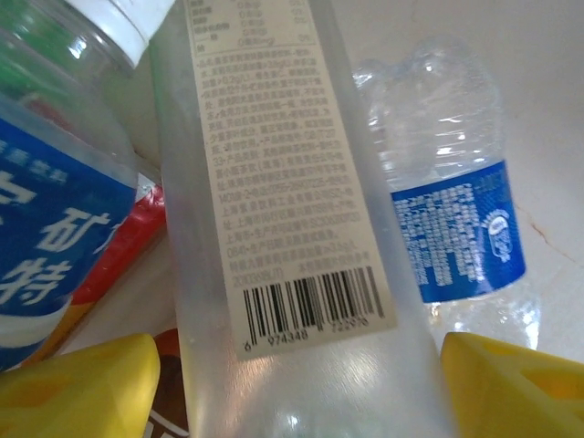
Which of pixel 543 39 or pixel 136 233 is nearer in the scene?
pixel 136 233

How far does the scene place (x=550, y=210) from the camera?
182 millimetres

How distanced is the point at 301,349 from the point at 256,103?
56mm

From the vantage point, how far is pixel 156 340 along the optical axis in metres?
0.129

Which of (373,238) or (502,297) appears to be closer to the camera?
(373,238)

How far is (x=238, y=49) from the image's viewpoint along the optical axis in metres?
0.089

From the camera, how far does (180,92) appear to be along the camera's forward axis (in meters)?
0.086

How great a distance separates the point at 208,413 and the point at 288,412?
0.058 ft

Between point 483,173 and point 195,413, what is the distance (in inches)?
4.29

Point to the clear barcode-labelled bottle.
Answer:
(273,182)

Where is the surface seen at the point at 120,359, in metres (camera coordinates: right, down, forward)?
(-0.037, 0.031, 0.077)

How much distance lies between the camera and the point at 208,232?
7.6cm

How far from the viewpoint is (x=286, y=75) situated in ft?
0.288

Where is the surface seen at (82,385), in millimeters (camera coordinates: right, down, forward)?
(-39, 31, 66)

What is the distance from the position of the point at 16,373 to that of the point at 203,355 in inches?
1.42

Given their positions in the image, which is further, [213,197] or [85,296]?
[85,296]

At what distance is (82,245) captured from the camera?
0.065 m

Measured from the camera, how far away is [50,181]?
0.055 meters
